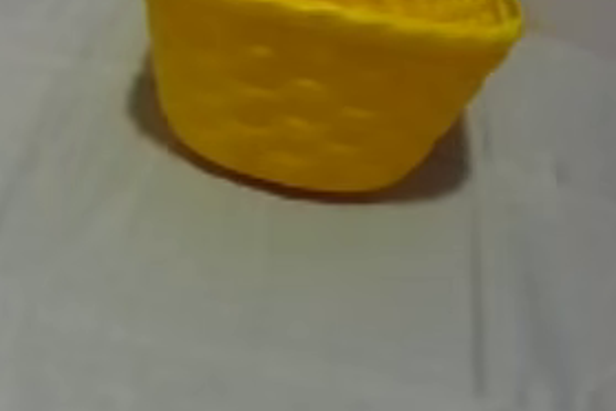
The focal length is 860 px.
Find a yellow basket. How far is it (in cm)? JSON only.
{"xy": [290, 25], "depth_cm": 33.1}
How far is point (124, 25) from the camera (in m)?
0.471
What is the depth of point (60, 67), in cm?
43.0
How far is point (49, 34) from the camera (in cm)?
44.7
